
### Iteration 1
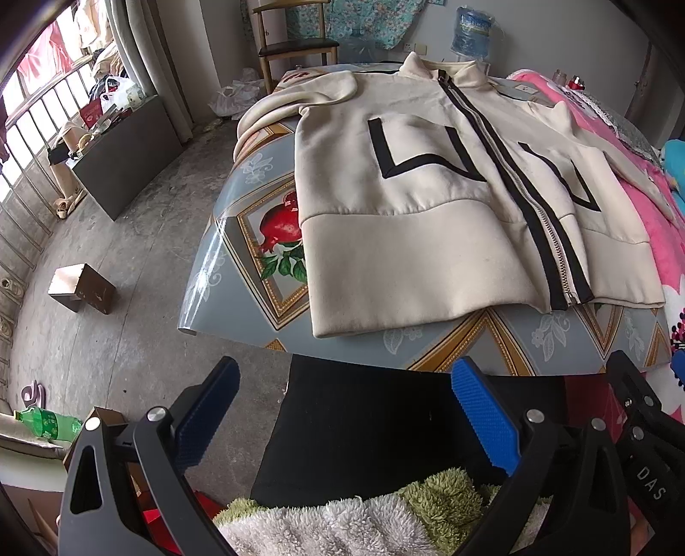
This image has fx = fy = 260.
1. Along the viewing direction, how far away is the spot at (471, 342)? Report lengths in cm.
15.1 centimetres
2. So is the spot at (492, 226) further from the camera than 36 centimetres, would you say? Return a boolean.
false
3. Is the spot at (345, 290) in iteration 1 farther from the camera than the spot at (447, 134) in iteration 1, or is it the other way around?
the spot at (447, 134) in iteration 1

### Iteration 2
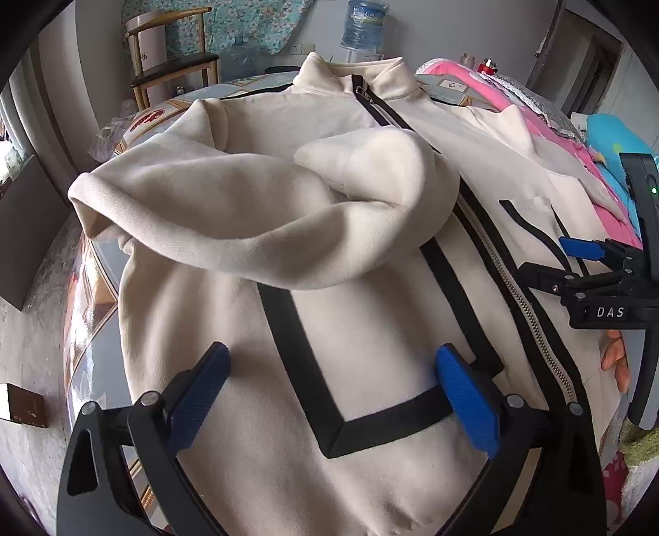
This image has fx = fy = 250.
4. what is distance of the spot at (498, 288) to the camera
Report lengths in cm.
14.7 centimetres
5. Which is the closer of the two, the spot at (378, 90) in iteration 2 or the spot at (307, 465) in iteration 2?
the spot at (307, 465) in iteration 2
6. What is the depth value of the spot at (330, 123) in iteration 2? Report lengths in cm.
23.0 centimetres
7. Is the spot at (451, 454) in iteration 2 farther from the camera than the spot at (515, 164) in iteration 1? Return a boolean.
false
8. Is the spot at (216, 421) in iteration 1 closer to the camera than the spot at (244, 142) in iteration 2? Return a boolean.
true
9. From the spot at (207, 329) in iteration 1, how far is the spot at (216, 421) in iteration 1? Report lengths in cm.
11.8 centimetres
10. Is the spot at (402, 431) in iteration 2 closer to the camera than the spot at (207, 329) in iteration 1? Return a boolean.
true
